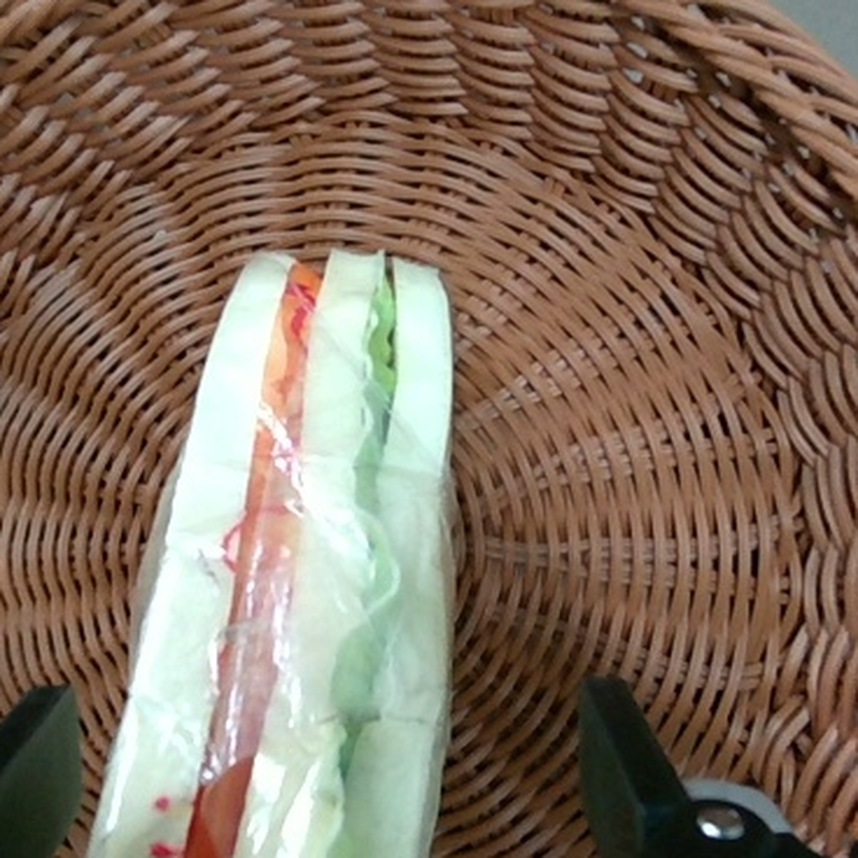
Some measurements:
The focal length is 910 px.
Would rotating the camera to the right push the sandwich at column 299, row 586 further from the centre of view? Yes.
Which side edge, right or left, would the sandwich at column 299, row 586 leave the frame through if it took the shortest horizontal path out? Left.
